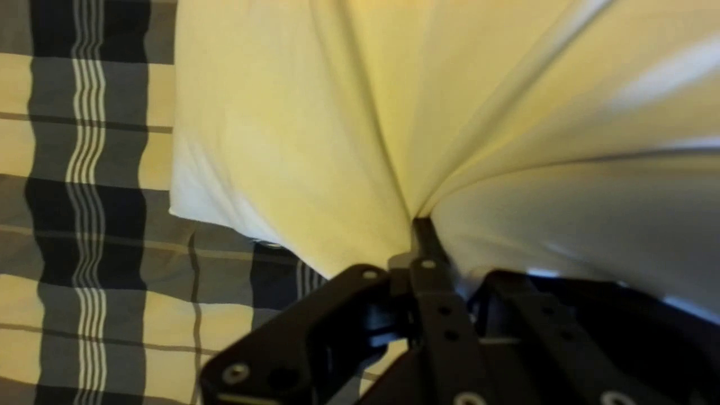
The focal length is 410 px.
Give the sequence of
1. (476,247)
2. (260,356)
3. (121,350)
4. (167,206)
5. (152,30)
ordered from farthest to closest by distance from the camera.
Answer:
(121,350)
(167,206)
(152,30)
(476,247)
(260,356)

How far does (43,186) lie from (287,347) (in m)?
0.621

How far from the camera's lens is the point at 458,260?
135 millimetres

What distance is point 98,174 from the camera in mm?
536

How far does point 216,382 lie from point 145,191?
20.46 inches

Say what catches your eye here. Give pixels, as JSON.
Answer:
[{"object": "white pillow", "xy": [292, 140]}]

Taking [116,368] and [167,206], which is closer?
[167,206]

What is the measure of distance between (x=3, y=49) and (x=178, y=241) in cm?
32.1

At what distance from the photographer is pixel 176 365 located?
59.3cm

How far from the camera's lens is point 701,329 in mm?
96

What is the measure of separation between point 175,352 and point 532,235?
596mm

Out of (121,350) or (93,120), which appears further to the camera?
(121,350)

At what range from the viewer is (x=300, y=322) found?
3.88 inches

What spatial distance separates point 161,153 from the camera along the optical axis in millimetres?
513

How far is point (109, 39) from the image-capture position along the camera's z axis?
490 millimetres

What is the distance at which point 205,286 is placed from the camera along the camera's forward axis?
55.0 cm

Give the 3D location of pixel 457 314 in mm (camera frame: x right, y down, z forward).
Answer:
(22, 25, 95)

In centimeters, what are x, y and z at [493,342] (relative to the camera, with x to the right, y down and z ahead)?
(3.0, 3.2, 9.5)
